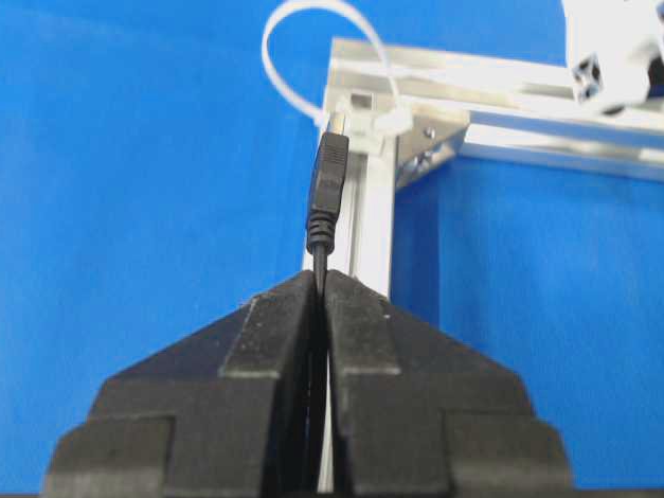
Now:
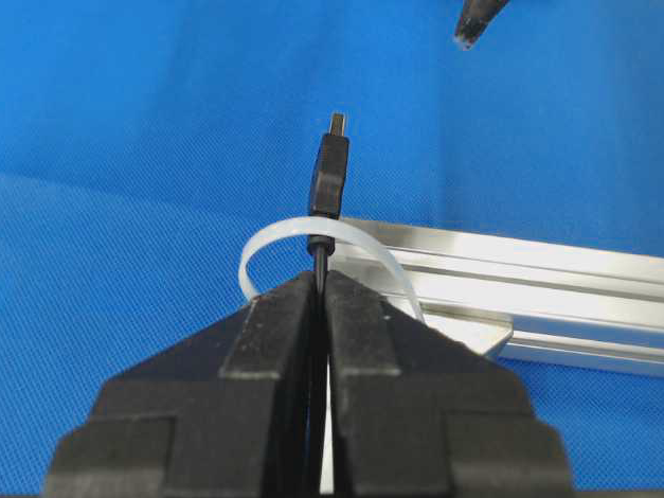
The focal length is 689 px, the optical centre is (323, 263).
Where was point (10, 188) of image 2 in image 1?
[65, 32]
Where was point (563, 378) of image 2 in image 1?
[511, 173]
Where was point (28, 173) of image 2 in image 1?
[78, 21]
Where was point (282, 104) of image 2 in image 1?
out of view
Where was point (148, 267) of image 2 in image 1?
[182, 91]
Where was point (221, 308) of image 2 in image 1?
[241, 121]
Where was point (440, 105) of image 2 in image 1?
out of view
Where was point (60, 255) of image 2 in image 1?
[111, 82]
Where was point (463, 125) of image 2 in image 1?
out of view
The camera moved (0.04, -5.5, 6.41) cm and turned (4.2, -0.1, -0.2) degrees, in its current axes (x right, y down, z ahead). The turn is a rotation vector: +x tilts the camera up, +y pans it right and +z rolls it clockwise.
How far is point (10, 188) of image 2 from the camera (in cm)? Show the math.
Same point in image 1: (65, 32)
Lens distortion: small
Without the rotation = (65, 32) rotated by (-4.2, 0.1, 0.2) degrees = (73, 86)
Disparity in y = 86 - 188 = -102 px
Pixels from centre = 86 - 263 = -177 px
Depth = (focal length * move down - pixels from centre * move ahead) / disparity = (689 * (-5.5) - (-177) * 6.41) / (-102) = (-3789.5 - (-1134.57)) / (-102) = -2654.93 / (-102) = 26.0 cm
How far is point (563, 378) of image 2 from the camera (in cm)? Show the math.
Same point in image 1: (511, 173)
Lens distortion: small
Without the rotation = (511, 173) rotated by (-4.2, 0.1, 0.2) degrees = (511, 225)
Disparity in y = 225 - 378 = -153 px
Pixels from centre = 225 - 263 = -38 px
Depth = (focal length * move down - pixels from centre * move ahead) / disparity = (689 * (-5.5) - (-38) * 6.41) / (-153) = (-3789.5 - (-243.58)) / (-153) = -3545.92 / (-153) = 23.2 cm
